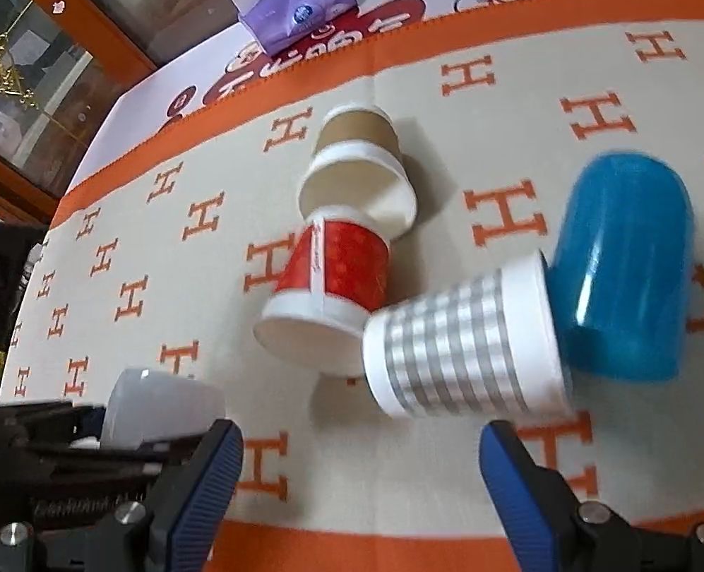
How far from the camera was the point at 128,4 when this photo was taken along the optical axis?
603 millimetres

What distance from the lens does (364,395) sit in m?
0.240

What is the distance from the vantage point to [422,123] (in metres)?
0.315

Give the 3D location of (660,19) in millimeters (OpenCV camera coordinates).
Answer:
(277, -250, 262)

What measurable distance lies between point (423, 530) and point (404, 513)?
1.4cm

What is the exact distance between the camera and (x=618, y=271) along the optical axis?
0.149m

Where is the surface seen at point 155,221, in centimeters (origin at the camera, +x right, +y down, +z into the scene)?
(-21.0, -7.1, 42.7)

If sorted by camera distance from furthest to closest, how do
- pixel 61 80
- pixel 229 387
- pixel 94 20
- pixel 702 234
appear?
1. pixel 61 80
2. pixel 94 20
3. pixel 229 387
4. pixel 702 234

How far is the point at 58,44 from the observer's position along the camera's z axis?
136.3cm

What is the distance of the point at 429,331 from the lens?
17.5cm

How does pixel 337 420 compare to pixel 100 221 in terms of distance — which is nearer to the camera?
pixel 337 420

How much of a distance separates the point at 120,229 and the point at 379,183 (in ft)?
1.203

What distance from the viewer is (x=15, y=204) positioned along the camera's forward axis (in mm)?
1071

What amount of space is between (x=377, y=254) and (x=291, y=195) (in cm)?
13.7

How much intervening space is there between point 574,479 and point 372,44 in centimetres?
42.4

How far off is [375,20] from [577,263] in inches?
15.89

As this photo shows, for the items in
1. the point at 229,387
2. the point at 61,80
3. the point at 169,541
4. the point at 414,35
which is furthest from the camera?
the point at 61,80

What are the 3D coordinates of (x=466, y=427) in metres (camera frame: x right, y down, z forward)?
(0.058, 0.072, 0.207)

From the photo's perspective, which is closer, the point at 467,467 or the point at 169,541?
the point at 169,541

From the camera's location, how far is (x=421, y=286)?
0.836ft

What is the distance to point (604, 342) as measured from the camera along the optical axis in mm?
147

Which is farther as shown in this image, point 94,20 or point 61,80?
point 61,80

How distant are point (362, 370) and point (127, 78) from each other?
2.728 feet
